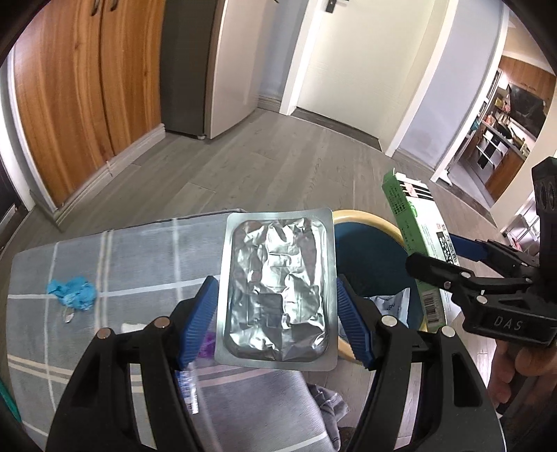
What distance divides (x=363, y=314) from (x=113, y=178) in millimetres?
904

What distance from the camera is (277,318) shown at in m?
0.10

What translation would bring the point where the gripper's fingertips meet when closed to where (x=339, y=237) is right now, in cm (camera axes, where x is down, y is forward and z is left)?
(-1.8, 24.4, -11.6)

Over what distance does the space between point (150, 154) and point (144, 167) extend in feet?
0.32

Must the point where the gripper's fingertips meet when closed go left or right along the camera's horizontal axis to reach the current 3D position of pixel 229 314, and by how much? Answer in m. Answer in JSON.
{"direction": "left", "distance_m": 0.024}

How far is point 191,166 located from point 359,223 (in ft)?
2.18

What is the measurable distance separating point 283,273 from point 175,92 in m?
0.97

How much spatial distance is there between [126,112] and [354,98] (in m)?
1.41

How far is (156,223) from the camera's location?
302mm

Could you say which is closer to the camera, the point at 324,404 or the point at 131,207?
the point at 324,404

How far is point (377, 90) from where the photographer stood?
1.15 m

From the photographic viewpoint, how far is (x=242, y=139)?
956 mm

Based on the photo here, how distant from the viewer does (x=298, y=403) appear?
0.594 feet

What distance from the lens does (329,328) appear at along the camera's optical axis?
101mm

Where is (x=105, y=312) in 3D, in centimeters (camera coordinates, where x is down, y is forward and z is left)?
(11.2, 20.1, 22.5)

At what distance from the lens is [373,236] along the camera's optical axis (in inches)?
14.53

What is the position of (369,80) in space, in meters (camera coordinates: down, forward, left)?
(-1.023, 1.115, -0.647)

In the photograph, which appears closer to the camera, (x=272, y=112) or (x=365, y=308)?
(x=365, y=308)

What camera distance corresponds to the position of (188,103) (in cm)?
75.6

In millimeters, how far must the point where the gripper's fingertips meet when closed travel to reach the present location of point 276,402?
167

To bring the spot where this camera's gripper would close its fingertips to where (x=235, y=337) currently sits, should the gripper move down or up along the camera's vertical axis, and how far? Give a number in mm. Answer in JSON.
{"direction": "down", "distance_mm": 22}

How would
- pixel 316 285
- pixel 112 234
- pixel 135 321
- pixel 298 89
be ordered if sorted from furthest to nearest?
pixel 298 89 → pixel 112 234 → pixel 135 321 → pixel 316 285

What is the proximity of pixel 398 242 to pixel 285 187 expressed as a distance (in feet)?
1.67

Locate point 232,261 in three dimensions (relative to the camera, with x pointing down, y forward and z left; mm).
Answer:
(19, 118, 24)

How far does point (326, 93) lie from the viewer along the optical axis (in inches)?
50.82

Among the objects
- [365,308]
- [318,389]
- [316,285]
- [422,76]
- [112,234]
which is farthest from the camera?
[422,76]
